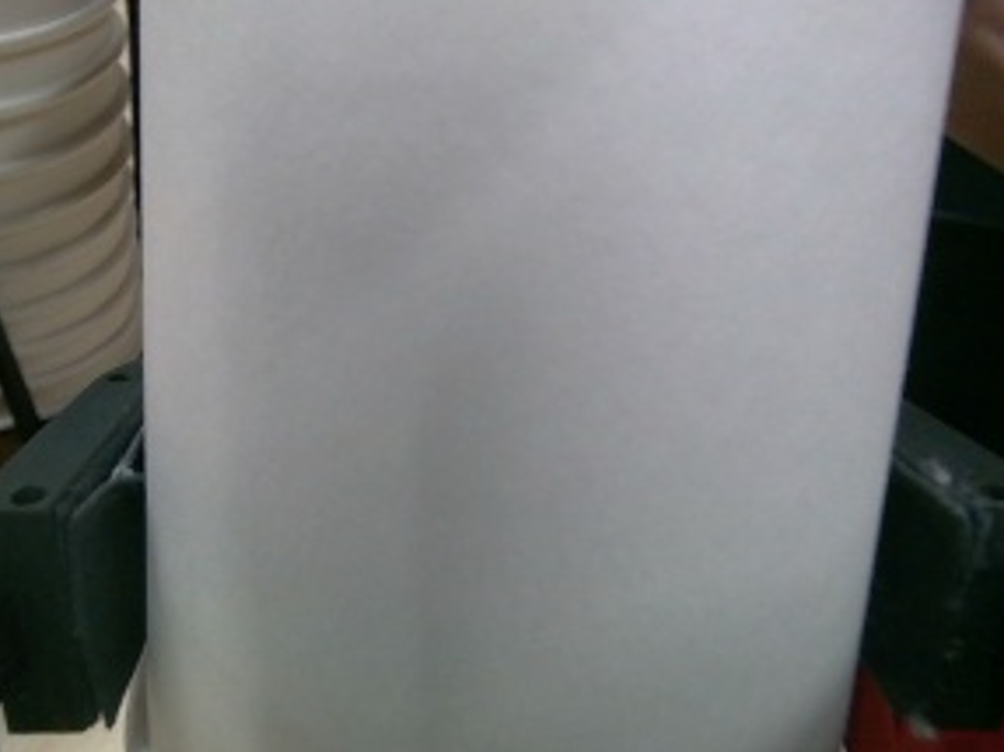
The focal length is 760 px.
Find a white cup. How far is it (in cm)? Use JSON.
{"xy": [550, 327], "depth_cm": 5.1}
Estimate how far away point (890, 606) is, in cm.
7.1
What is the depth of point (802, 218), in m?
0.052
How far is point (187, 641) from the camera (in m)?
0.067
